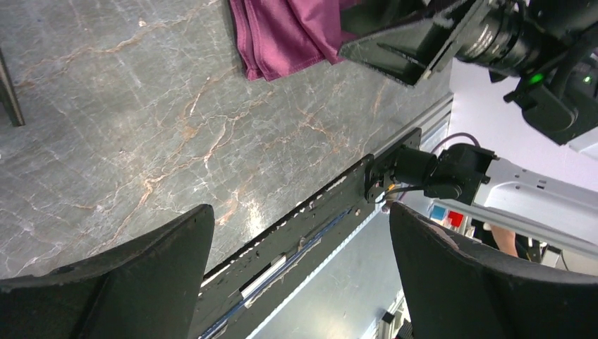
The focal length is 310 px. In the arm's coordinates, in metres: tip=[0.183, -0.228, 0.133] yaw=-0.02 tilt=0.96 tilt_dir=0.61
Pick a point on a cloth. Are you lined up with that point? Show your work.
Cloth: pixel (289, 34)
Where the gripper would land if it went straight down: (173, 155)
Gap right in the image ≈ 0.122 m
Gap up in the image ≈ 0.084 m
Image right, in the arm's axes = (cos(yaw), sin(yaw)) = (cos(-0.02), sin(-0.02)) = (1.000, -0.020)
Image up, in the arm's axes = (-sin(yaw), cos(yaw)) = (0.020, 1.000)
Move = gap right × image right + gap up × image up = 0.122 × (1.000, -0.020) + 0.084 × (0.020, 1.000) = (0.124, 0.082) m
New position = tip + move = (0.183, -0.228) + (0.124, 0.082) = (0.307, -0.146) m
Length of the move = √(0.124² + 0.082²) = 0.149 m
Lined up (within 0.02 m)? 0.149 ≥ 0.02, so no
